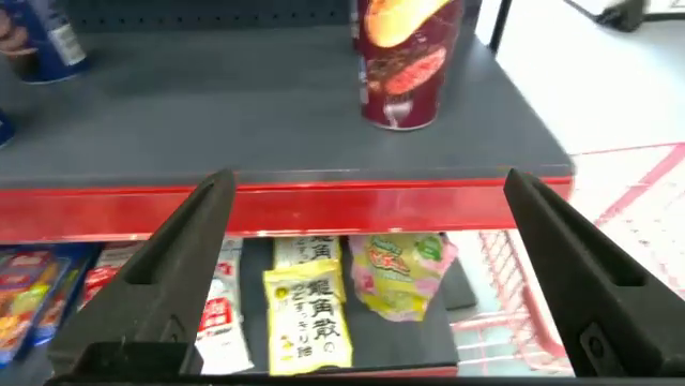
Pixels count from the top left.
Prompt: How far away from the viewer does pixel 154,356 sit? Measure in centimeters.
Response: 6.3 cm

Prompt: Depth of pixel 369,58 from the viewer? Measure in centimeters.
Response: 24.4 cm

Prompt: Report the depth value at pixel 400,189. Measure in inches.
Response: 9.7 in

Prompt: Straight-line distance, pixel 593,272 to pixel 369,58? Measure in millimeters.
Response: 202 mm

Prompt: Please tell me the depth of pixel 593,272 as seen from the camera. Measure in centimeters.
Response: 7.9 cm

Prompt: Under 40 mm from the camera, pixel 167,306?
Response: nope

